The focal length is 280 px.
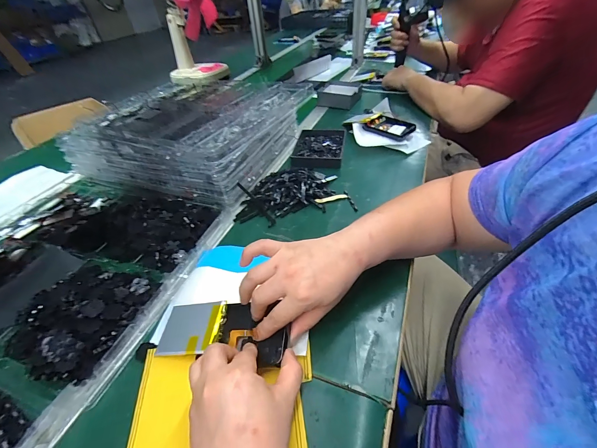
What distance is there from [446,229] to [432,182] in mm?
72

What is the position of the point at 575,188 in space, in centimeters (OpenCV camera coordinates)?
(20.4, -2.6, 20.9)

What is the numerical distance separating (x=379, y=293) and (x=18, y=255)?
58.1 centimetres

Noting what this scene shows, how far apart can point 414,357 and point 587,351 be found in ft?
1.204

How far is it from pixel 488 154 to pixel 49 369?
1065 mm

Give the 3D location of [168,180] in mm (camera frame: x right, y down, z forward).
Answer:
(-246, -83, 537)

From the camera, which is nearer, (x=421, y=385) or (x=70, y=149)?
(x=421, y=385)

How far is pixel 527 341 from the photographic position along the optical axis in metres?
0.221

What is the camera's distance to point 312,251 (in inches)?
12.33

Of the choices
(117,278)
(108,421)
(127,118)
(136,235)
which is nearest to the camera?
(108,421)

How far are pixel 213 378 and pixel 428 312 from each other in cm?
44.6

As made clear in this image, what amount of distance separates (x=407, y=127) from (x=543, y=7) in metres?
0.341

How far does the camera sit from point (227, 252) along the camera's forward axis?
0.441 metres

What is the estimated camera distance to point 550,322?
8.10 inches

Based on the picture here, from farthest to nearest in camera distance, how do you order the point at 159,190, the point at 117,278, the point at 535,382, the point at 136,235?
1. the point at 159,190
2. the point at 136,235
3. the point at 117,278
4. the point at 535,382

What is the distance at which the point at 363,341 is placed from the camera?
0.330 metres

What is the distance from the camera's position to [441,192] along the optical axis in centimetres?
38.1

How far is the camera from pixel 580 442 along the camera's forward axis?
0.566ft

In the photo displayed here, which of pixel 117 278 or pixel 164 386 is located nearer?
pixel 164 386

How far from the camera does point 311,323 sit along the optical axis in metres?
0.312

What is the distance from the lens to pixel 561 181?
0.716 ft

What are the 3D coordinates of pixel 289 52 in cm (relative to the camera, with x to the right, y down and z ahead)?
(-4.8, -92.6, 153.6)

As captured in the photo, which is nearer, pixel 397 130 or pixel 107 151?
pixel 107 151
